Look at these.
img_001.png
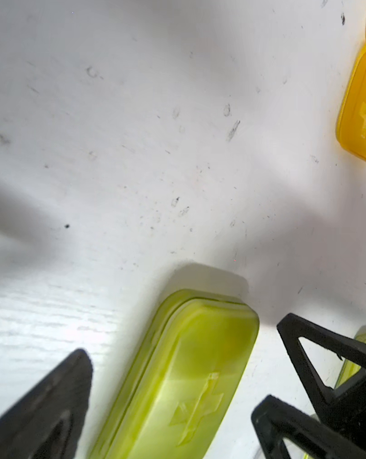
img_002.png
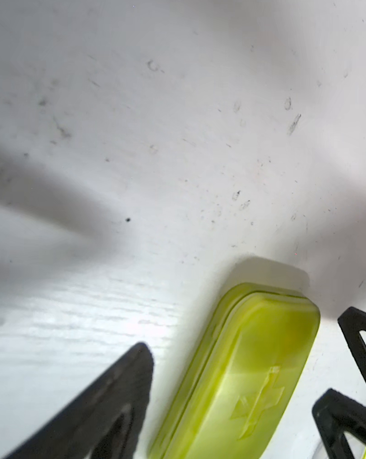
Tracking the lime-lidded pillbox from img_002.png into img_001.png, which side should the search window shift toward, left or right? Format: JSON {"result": "left"}
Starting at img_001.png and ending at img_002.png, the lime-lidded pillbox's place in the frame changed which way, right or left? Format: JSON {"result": "right"}
